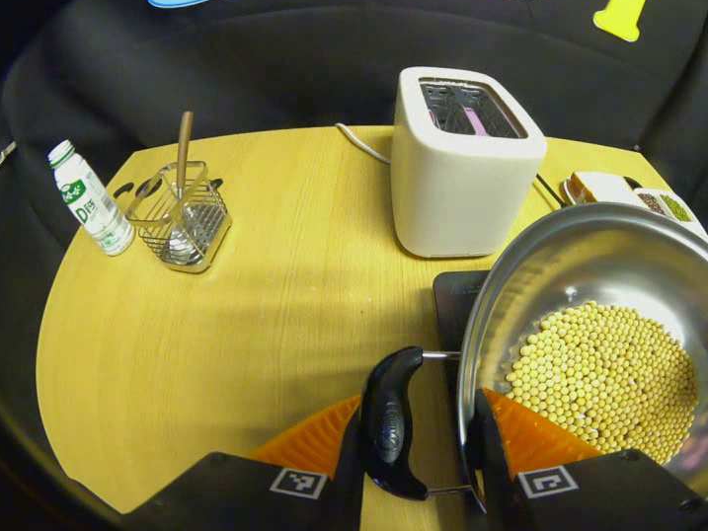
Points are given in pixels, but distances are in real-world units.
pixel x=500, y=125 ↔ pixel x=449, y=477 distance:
0.38m
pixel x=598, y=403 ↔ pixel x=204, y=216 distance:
0.43m
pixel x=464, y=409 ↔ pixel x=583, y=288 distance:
0.15m
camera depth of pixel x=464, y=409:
0.11m
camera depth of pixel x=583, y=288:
0.18m
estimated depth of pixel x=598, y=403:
0.14m
